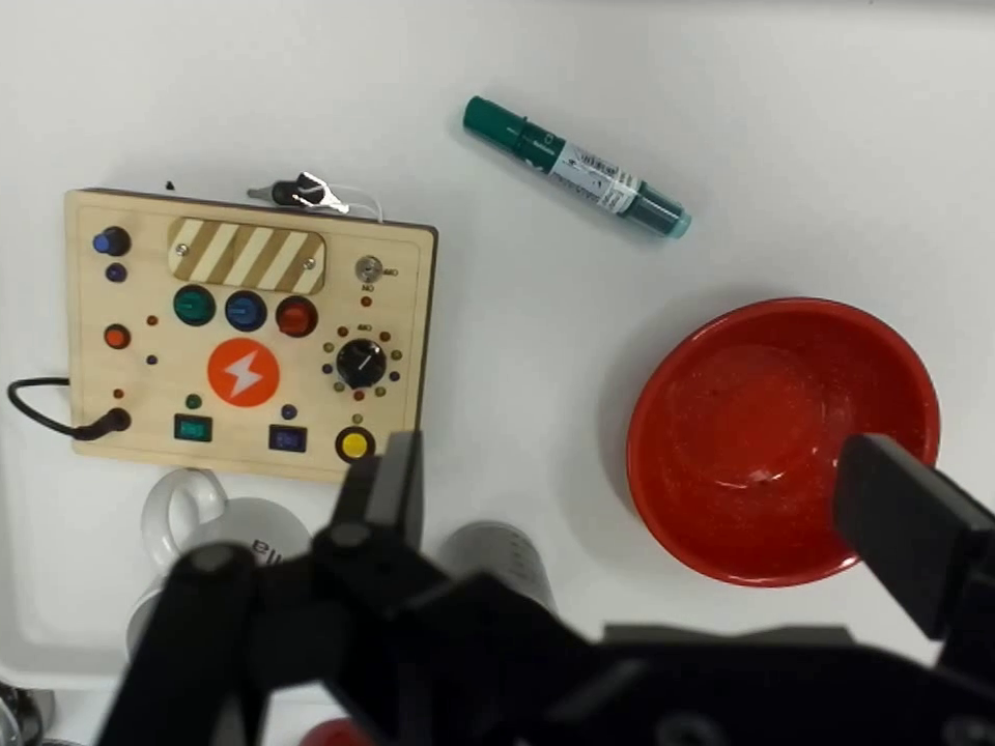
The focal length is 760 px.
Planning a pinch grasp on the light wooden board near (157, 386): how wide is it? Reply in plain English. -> The light wooden board near (157, 386) measures 0.194 metres across.
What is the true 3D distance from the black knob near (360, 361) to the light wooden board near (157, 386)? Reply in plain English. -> Going straight from the black knob near (360, 361) to the light wooden board near (157, 386) covers 0.117 metres.
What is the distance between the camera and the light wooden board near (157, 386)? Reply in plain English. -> The camera sees the light wooden board near (157, 386) at a depth of 0.422 metres.
